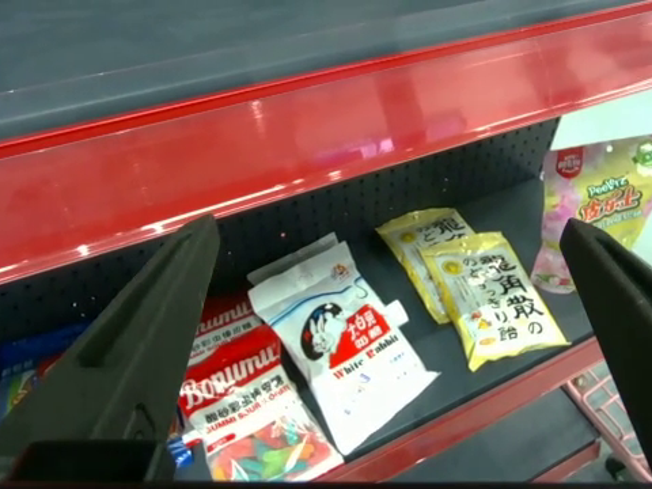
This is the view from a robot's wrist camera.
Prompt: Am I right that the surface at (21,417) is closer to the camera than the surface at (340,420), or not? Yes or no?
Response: yes

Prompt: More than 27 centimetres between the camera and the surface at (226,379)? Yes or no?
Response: yes

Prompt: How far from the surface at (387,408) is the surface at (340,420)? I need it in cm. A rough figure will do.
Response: 6 centimetres

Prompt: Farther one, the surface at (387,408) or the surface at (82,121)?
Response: the surface at (387,408)

